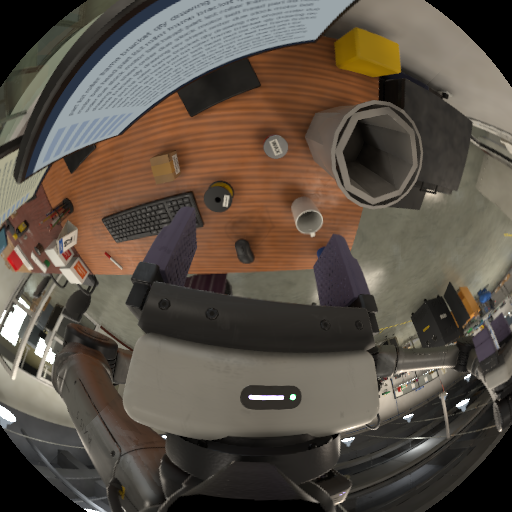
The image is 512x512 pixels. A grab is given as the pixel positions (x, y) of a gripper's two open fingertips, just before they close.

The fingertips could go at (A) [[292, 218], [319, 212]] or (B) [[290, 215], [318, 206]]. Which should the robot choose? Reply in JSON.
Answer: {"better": "B", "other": "blocked"}

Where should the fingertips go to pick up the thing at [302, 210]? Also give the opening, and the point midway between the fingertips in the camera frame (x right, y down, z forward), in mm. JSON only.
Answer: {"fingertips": [[290, 213], [318, 206]], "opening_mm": 83, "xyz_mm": [138, -131, 499]}

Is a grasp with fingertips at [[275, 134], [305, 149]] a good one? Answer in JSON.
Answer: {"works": false, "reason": "finger_hits_object"}

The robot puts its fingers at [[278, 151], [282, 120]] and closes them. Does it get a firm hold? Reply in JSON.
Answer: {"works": false, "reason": "finger_hits_object"}

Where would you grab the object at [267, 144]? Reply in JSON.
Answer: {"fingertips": [[261, 153], [288, 138]]}

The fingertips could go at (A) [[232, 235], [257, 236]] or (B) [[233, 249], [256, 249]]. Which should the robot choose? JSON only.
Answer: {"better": "B", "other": "misses"}

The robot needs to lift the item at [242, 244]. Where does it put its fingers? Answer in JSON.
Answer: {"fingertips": [[234, 251], [255, 248]]}

